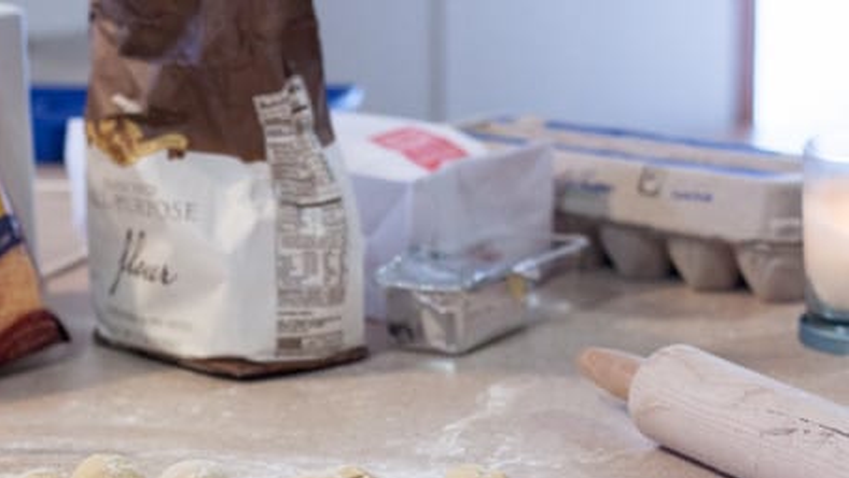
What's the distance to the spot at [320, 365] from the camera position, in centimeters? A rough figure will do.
153 centimeters
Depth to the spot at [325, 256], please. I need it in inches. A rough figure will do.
59 inches
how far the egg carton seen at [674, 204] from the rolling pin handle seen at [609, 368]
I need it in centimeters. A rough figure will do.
23 centimeters
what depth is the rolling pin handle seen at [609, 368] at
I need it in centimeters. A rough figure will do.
143 centimeters
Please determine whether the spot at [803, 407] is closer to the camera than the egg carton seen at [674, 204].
yes
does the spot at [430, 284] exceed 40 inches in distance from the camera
yes
